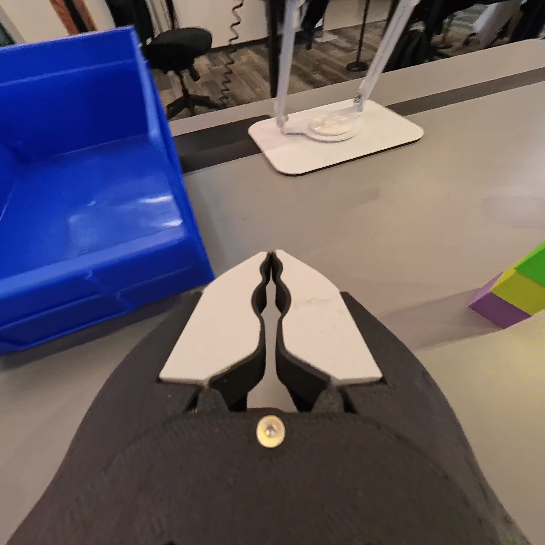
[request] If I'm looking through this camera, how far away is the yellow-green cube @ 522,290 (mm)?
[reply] 144
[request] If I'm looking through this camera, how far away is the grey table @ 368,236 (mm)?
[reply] 230
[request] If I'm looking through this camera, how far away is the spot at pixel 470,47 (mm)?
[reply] 2684
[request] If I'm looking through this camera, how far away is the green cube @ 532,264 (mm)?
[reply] 132
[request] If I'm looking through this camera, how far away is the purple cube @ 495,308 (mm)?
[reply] 164
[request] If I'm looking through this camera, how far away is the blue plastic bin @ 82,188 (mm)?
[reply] 276
